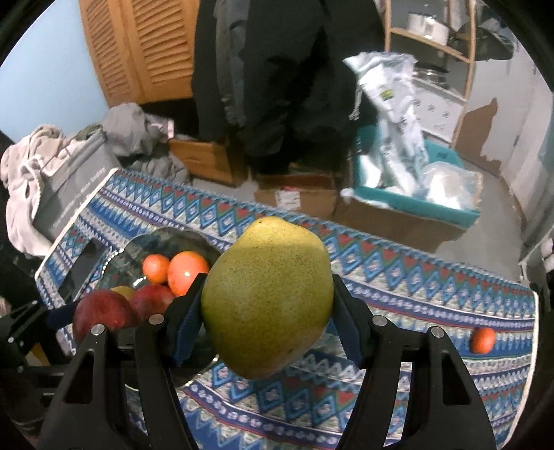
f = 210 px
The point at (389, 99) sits 33.3 centimeters from the camera.
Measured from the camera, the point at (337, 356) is 21.4 centimeters away.
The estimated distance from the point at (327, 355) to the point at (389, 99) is 46.5 centimeters.
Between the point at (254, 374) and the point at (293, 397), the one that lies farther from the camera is the point at (293, 397).
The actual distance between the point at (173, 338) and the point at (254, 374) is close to 4.4 centimeters.
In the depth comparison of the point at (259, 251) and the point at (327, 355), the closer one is the point at (259, 251).
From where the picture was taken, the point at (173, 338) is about 6.5 centimeters away.
